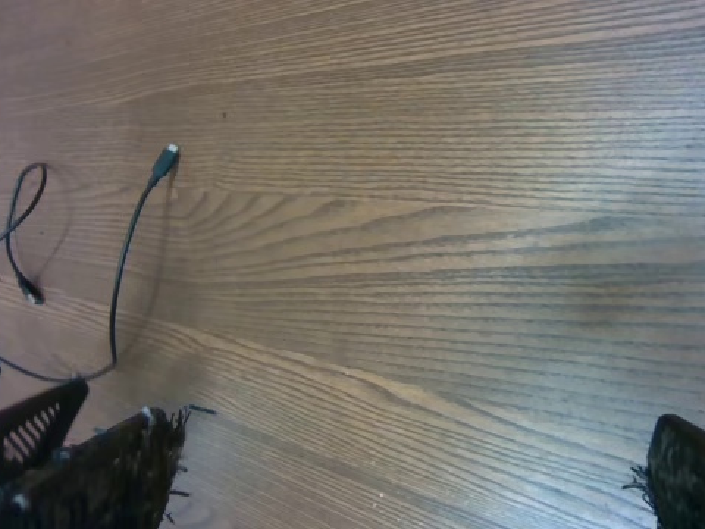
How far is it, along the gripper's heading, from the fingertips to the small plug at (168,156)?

34.7 centimeters

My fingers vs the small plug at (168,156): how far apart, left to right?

22.6 centimeters to the left

